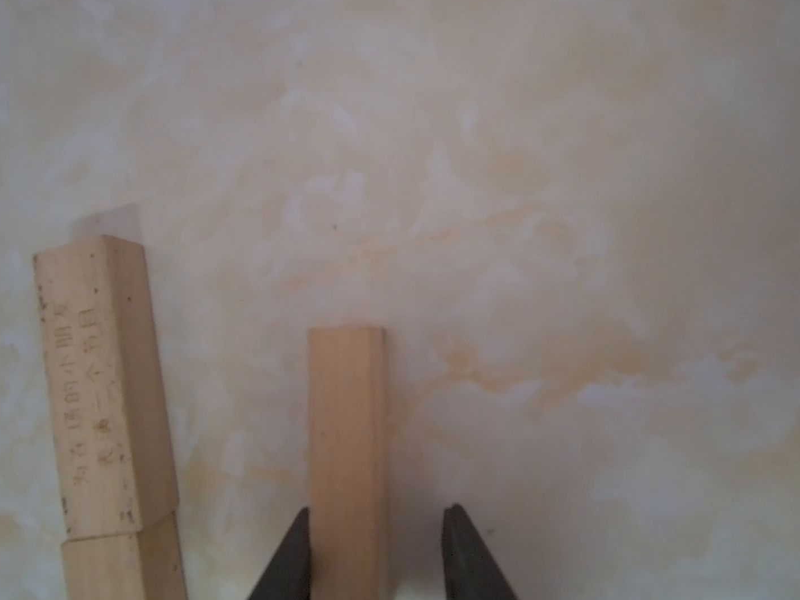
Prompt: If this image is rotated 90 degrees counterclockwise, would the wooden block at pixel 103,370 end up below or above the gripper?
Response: below

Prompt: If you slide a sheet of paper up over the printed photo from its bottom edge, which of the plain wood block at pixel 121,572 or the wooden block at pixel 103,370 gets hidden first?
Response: the plain wood block

